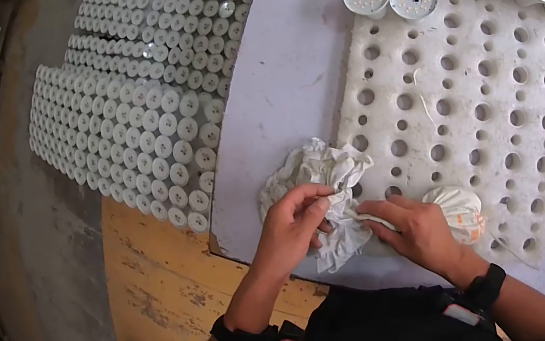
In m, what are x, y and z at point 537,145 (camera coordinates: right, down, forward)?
(0.396, -0.028, 0.359)

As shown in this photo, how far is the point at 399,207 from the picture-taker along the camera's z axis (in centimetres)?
32.7

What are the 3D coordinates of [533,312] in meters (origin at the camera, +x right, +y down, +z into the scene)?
(0.255, 0.167, 0.228)

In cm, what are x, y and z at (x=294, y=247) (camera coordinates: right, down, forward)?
(2.0, 8.2, 33.3)

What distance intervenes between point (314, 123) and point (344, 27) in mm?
164

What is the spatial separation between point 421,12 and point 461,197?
0.260 meters

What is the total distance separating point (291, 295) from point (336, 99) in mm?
1102

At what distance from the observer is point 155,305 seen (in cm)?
172.0

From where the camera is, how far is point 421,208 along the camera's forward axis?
32.3 cm

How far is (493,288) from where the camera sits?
27.4 centimetres

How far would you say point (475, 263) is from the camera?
0.990 ft

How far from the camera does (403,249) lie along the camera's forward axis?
34.4 cm

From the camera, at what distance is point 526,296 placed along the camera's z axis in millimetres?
250

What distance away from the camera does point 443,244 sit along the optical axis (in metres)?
0.315

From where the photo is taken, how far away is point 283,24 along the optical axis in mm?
503

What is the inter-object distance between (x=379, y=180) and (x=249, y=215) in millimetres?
230
